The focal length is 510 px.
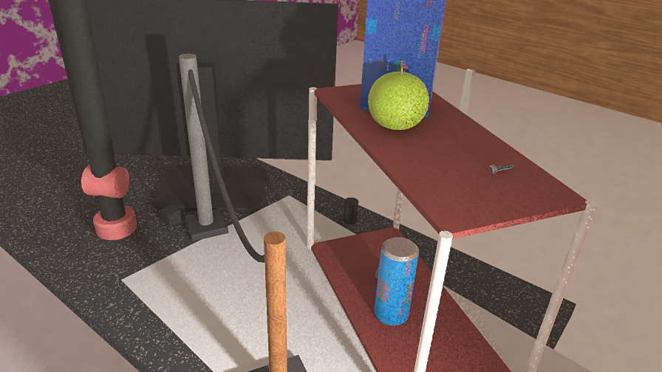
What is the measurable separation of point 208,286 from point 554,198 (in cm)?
55.5

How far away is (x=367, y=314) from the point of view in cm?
79.7

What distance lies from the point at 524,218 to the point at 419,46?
0.889 feet

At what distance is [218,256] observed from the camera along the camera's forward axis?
913 millimetres

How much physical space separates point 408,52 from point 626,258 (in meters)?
1.932

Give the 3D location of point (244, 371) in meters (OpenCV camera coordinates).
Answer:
(-0.120, 0.256, 0.708)

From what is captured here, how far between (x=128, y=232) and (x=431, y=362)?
1.917 feet

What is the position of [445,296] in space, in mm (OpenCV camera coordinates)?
(187, 180, 838)

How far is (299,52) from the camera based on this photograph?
941 millimetres

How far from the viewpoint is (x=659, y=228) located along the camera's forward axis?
234.9 centimetres

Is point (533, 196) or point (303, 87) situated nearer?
point (533, 196)

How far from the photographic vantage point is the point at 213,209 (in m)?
1.026

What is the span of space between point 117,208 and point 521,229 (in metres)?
1.860

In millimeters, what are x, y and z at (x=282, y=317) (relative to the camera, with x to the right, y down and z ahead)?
(-55, 148, 581)

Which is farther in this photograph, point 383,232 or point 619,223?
point 619,223

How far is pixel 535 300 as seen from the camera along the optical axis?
848 mm

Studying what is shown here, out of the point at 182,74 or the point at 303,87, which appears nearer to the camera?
the point at 182,74

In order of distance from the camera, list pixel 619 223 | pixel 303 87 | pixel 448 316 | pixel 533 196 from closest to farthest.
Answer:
pixel 533 196, pixel 448 316, pixel 303 87, pixel 619 223

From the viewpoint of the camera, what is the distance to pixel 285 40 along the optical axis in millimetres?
930

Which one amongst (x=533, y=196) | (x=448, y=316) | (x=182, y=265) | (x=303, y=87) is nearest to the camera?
(x=533, y=196)

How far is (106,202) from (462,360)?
649 mm

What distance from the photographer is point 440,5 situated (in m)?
0.628

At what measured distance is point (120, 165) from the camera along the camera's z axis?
3.844ft
